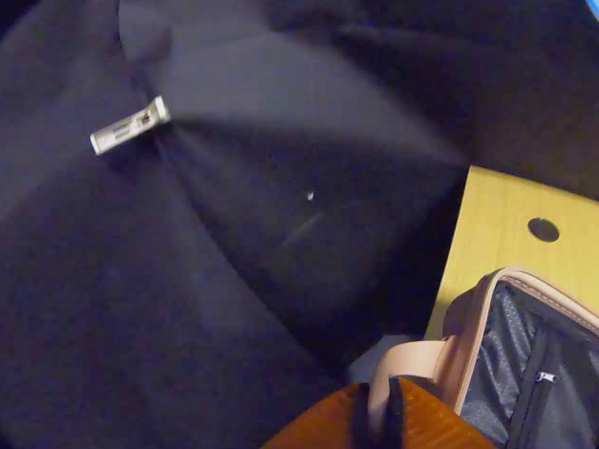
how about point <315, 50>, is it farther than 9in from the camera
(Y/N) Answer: Y
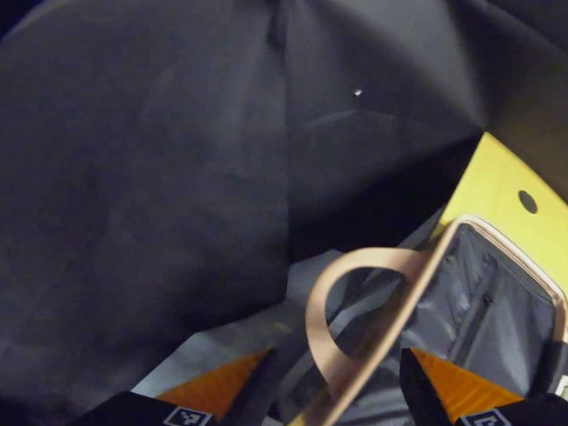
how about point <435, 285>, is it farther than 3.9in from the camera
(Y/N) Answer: Y
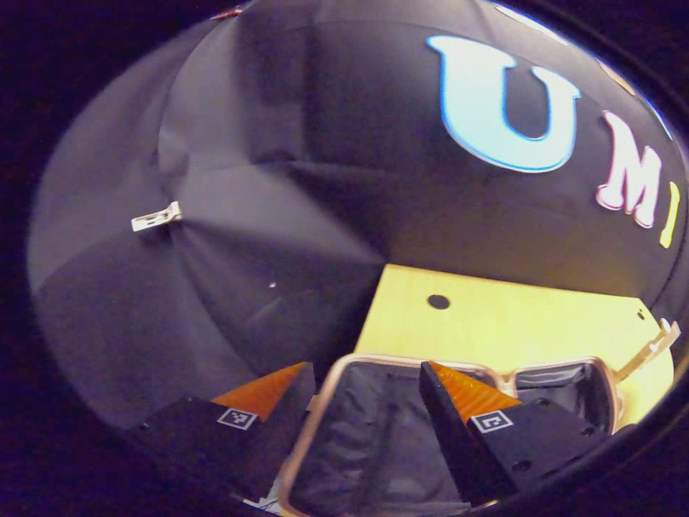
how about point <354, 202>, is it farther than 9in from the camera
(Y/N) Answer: Y
